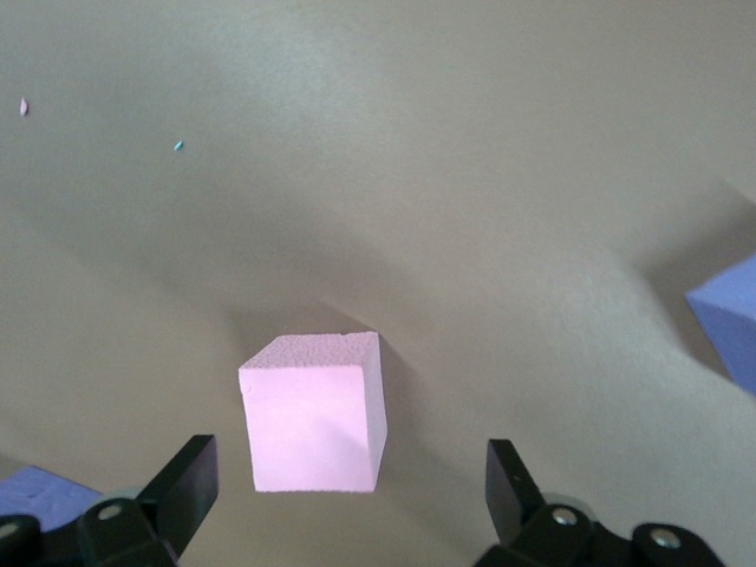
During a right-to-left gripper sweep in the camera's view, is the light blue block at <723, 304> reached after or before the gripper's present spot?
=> before
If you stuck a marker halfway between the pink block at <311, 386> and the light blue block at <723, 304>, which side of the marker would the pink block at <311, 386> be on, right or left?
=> left
